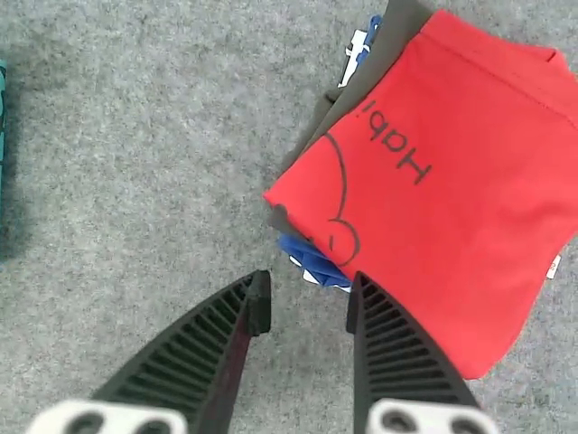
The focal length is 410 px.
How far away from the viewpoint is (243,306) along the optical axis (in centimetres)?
11.5

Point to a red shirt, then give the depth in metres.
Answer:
(452, 180), 0.229 metres

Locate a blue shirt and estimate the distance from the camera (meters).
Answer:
(318, 269), 0.252 meters

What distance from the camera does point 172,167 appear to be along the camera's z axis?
270 mm

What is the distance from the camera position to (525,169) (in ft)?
0.743

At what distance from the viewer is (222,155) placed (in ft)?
0.899

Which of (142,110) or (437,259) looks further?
(142,110)

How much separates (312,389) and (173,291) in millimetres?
121

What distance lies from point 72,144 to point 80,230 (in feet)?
0.181

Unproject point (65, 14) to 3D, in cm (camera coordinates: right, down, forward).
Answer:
(-14.6, -12.7, 25.6)

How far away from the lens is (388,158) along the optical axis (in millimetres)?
231

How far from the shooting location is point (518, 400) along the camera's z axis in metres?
0.317

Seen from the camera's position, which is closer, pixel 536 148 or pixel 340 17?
pixel 536 148

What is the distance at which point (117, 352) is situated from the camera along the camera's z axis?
27.2 centimetres

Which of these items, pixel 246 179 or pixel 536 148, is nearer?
pixel 536 148

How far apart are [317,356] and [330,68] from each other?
7.97 inches

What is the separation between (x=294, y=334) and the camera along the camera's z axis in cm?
28.9

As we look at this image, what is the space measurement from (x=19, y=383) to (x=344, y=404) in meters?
0.220

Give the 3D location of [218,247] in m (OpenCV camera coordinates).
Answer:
(-0.054, 0.020, 0.277)
